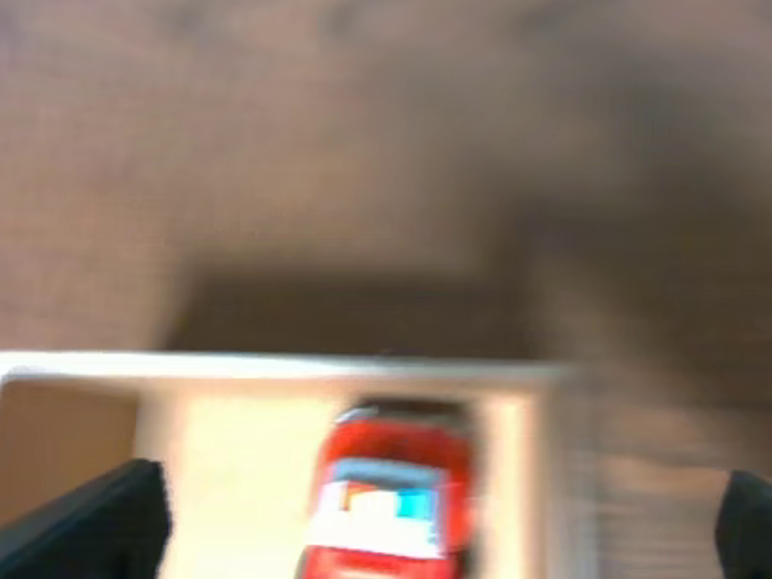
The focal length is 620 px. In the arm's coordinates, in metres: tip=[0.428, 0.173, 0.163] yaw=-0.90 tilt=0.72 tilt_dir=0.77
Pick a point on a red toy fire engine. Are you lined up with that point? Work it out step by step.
Red toy fire engine: pixel (386, 559)
Spot straight below the gripper: (461, 496)
Error right in the picture ≈ -0.024 m
Error up in the picture ≈ -0.018 m
Picture right, in the arm's axes = (cos(yaw), sin(yaw)) = (cos(-0.90), sin(-0.90)) = (0.622, -0.783)
Picture up, in the arm's axes = (-sin(yaw), cos(yaw)) = (0.783, 0.622)
Move = error right × picture right + error up × picture up = -0.024 × (0.622, -0.783) + (-0.018) × (0.783, 0.622) = (-0.029, 0.008) m
Target = tip + move = (0.428, 0.173) + (-0.029, 0.008) = (0.399, 0.181) m
Length of the move = √((-0.029)² + 0.008²) = 0.030 m
Lined up (within 0.02 m)? 0.030 ≥ 0.02, so no
